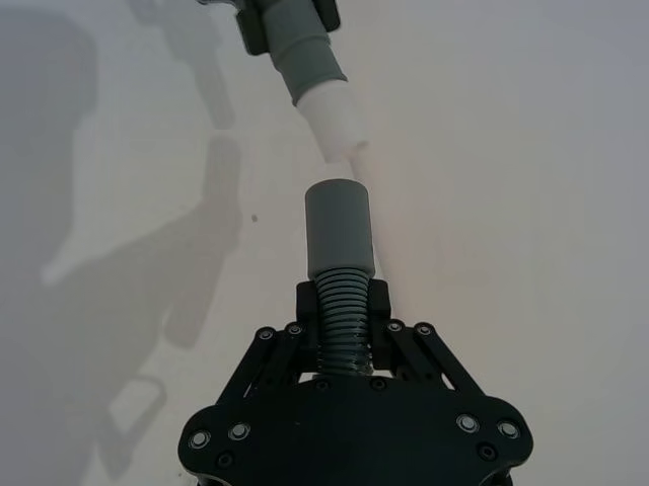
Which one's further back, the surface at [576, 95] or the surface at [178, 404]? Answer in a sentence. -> Between the surface at [178, 404] and the surface at [576, 95], the one that lies farther from the camera is the surface at [576, 95].
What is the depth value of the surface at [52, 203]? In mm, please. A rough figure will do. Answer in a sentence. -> The surface at [52, 203] lies at roughly 212mm from the camera.
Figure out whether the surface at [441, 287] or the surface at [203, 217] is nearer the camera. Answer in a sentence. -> Of the surface at [203, 217] and the surface at [441, 287], nearest the camera position is the surface at [203, 217].
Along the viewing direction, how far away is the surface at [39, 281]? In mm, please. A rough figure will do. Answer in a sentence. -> Along the camera's viewing axis, the surface at [39, 281] is 206mm out.
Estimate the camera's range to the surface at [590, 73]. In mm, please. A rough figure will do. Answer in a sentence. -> The surface at [590, 73] is at a depth of 307mm.
